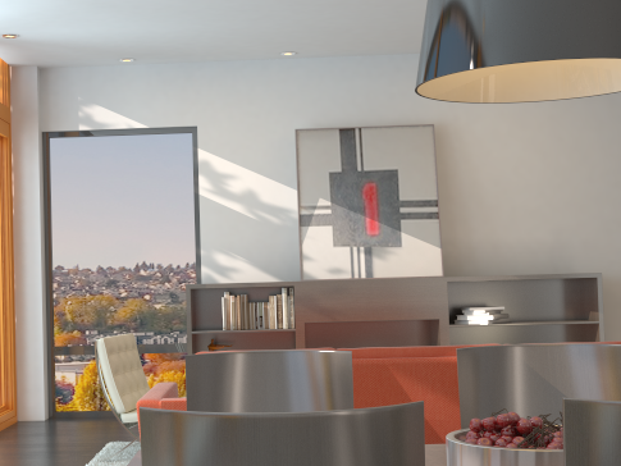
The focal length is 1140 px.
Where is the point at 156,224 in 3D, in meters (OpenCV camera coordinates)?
(-1.38, -0.07, 10.13)

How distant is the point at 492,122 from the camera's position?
10198 millimetres

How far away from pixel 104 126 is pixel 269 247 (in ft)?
6.04

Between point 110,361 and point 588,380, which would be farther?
point 110,361

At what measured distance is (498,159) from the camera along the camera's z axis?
10.2m

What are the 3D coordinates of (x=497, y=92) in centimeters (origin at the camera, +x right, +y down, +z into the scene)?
(46, -35, 291)

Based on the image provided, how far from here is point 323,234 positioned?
980cm

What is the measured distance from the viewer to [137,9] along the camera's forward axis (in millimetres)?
8077

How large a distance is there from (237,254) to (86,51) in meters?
2.20

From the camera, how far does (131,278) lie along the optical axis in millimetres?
10099

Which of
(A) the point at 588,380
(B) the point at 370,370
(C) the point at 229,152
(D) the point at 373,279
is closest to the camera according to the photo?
(A) the point at 588,380

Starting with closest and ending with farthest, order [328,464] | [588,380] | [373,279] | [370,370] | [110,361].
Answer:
[328,464], [588,380], [370,370], [110,361], [373,279]

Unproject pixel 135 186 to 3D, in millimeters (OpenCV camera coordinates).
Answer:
(-1579, -421, 10135)

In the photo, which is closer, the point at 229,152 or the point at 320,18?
the point at 320,18

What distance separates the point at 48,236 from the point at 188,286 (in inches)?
62.0

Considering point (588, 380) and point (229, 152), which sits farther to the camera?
point (229, 152)

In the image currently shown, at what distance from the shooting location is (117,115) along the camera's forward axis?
1008 centimetres

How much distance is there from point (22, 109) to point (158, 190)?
1406 mm

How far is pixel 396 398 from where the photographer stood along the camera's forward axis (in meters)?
5.24

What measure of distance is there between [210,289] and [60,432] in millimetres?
1816

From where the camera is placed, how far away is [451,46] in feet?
8.13

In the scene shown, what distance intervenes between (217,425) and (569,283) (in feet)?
28.1

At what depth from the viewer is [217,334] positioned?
389 inches
